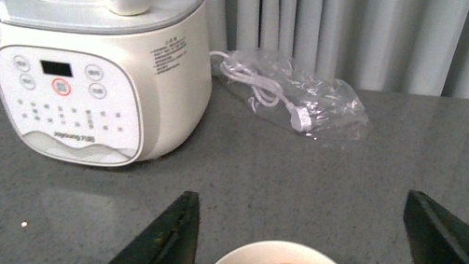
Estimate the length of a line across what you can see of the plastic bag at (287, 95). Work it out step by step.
True size ≈ 9.0 cm
Edge pixels: (276, 123), (299, 70)
Size in the image = √((299 − 276)² + (123 − 70)²) = 58 px
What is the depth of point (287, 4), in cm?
57.0
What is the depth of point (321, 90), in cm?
51.4
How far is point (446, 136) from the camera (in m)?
0.529
